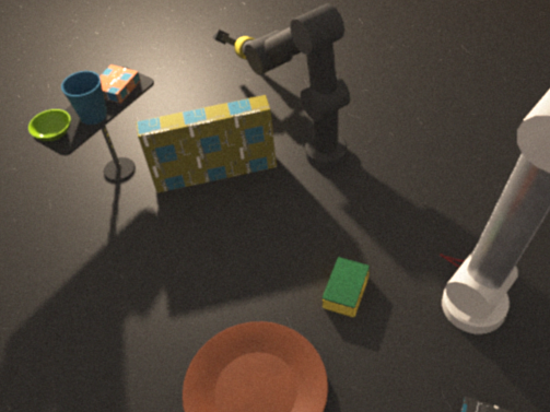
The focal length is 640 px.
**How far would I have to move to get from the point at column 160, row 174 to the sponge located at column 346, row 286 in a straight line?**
1.7 ft

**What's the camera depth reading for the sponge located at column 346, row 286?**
4.1 ft

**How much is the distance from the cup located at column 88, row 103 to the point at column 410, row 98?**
2.7 ft

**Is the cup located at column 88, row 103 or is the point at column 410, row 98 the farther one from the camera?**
The point at column 410, row 98

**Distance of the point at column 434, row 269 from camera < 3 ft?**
No

